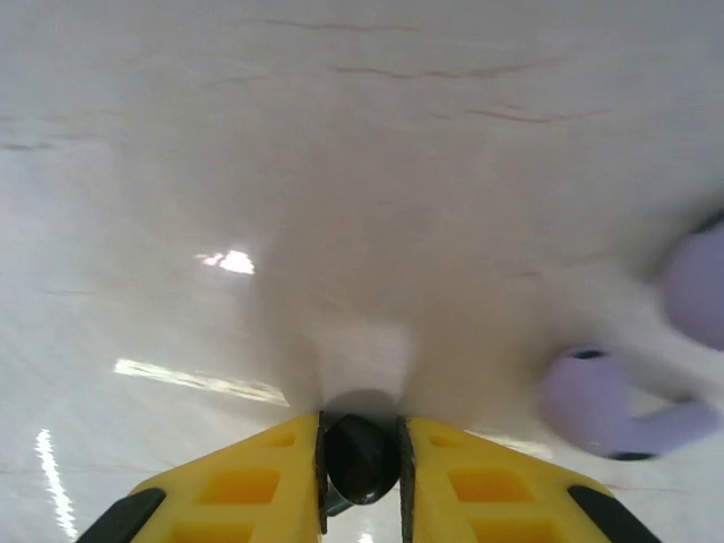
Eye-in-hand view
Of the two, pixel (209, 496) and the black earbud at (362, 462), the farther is the black earbud at (362, 462).
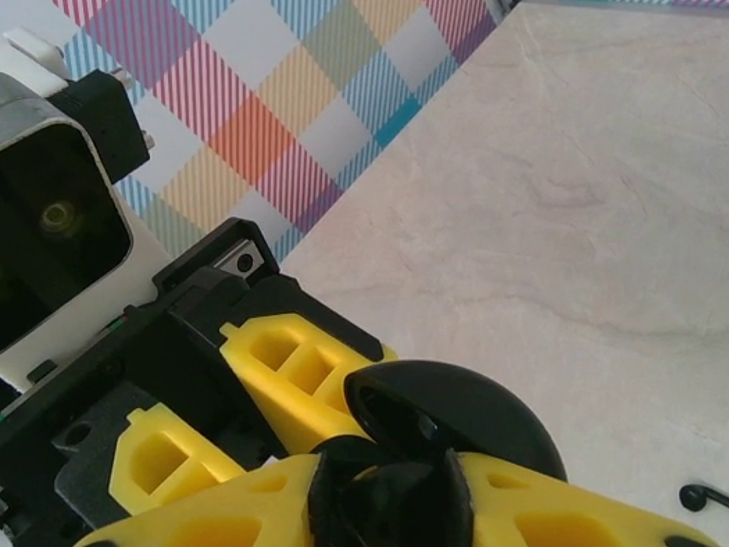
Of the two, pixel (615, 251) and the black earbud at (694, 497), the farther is pixel (615, 251).
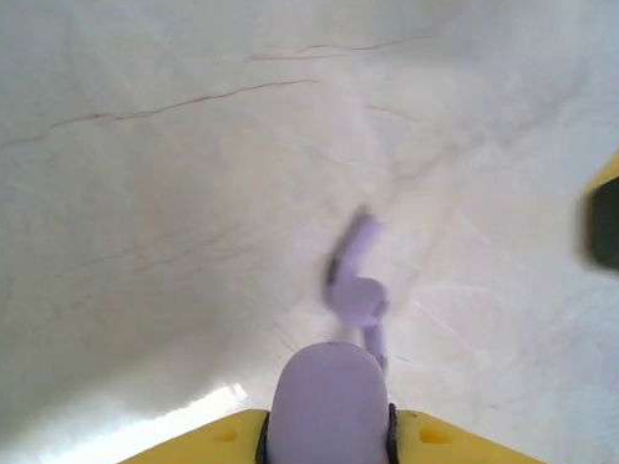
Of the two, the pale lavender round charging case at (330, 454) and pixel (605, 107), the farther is pixel (605, 107).
